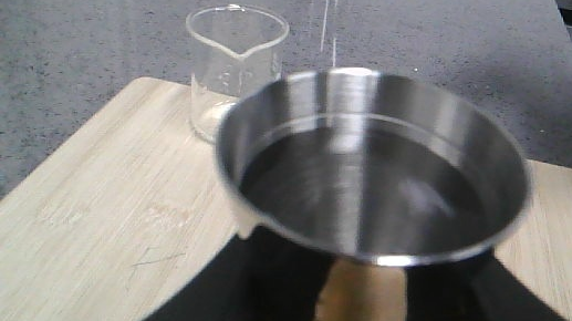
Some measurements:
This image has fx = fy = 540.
* **fingertip approach distance the wooden board located at 122,216 (inches):** 4.1
